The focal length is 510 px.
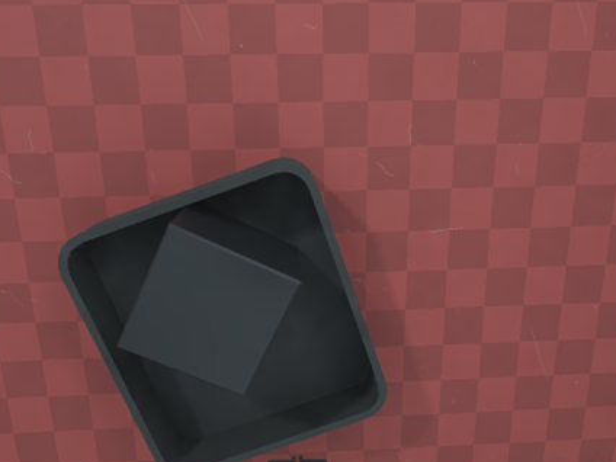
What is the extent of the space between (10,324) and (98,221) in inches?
2.95

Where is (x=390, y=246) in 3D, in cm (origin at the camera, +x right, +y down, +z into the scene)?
(4.3, 0.8, 26.8)

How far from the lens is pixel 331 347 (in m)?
0.28

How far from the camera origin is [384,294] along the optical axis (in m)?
0.27

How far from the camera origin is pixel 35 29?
0.24 metres

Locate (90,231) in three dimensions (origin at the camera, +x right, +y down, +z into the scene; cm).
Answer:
(-9.7, 0.0, 22.9)

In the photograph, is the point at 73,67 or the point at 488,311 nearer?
the point at 73,67

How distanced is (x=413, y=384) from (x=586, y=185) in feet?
0.47

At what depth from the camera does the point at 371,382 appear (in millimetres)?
272

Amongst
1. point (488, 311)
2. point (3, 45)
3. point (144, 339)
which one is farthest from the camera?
point (488, 311)

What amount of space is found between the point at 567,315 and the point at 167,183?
22.8 centimetres

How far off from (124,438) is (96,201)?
0.446 ft

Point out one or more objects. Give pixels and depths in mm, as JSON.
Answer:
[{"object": "block", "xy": [212, 298], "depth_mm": 206}, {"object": "tray", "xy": [300, 362], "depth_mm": 277}]

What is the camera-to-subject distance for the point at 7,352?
271mm

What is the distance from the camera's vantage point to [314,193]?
229mm

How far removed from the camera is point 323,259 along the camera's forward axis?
0.26 meters

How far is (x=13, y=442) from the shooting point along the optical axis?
283 mm
